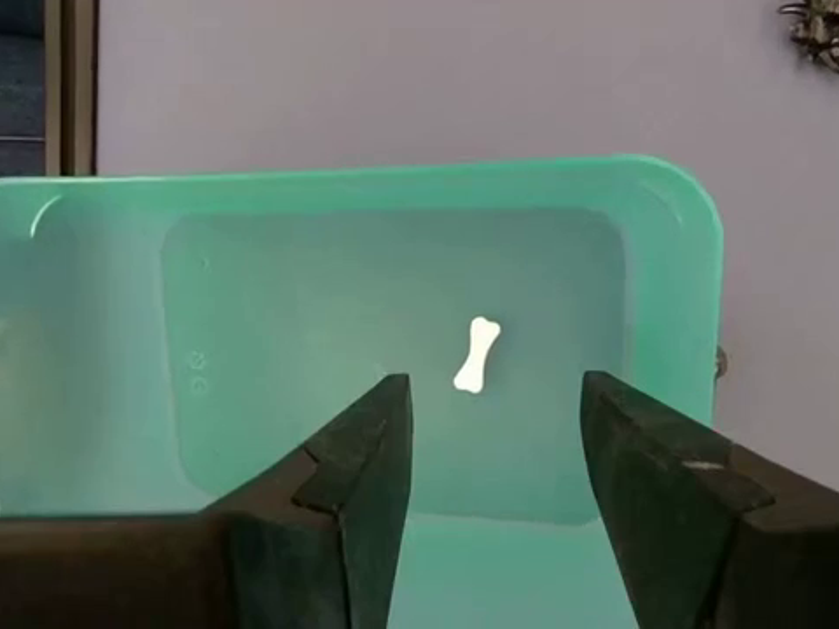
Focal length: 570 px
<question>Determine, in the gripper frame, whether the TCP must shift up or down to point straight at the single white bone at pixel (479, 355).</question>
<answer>Down</answer>
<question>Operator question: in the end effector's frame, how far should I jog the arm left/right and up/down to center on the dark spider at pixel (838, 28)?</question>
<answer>Right by 0.100 meters, up by 0.075 meters</answer>
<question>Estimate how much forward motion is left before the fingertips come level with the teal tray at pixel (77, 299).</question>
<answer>Approximately 0.085 meters</answer>
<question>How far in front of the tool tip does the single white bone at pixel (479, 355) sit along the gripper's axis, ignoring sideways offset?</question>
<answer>Approximately 0.080 meters</answer>
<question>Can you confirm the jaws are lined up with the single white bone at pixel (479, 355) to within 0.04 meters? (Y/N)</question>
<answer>Y</answer>
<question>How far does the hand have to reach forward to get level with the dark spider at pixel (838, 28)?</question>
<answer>Approximately 0.078 meters</answer>
